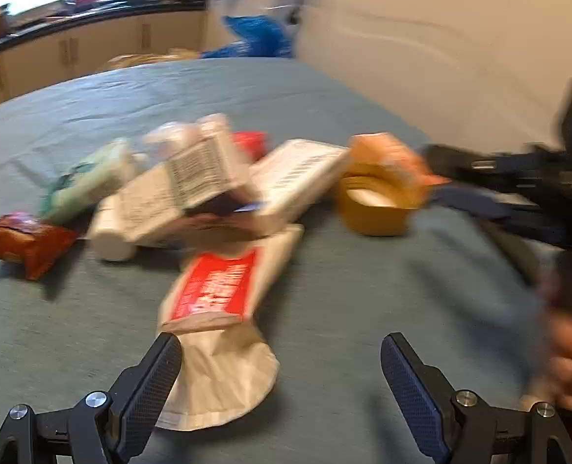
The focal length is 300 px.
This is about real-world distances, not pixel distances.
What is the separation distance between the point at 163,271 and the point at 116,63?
3.223 ft

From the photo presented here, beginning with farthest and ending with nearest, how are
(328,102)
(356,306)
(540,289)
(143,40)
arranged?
(143,40), (328,102), (540,289), (356,306)

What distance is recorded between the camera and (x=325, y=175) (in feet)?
0.71

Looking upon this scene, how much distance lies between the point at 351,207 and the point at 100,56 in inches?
60.11

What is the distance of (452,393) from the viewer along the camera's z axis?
68 mm

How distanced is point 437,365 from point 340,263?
3.83 inches

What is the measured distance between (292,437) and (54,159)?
1.027 feet

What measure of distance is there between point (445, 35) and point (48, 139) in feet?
2.18

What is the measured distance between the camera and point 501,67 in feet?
1.21

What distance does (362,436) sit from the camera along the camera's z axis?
4.88 inches

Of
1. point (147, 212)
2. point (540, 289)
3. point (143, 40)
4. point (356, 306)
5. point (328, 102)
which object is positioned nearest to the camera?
point (147, 212)

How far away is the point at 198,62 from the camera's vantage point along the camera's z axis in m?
0.51

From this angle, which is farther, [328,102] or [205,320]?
[328,102]

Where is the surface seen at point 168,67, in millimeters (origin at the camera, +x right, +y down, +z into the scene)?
(-212, -305, 462)

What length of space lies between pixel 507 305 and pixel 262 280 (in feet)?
0.73

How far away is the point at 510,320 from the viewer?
0.20 meters

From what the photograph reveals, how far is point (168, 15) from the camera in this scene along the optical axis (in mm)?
1140

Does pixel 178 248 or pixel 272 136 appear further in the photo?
pixel 272 136

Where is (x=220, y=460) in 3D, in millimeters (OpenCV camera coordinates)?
(-30, 102, 105)

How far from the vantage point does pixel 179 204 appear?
5.93 inches

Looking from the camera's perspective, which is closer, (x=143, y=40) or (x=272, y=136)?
(x=272, y=136)

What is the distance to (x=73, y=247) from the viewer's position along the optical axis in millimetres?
169

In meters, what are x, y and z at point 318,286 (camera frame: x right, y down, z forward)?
(0.021, 0.035, 0.189)
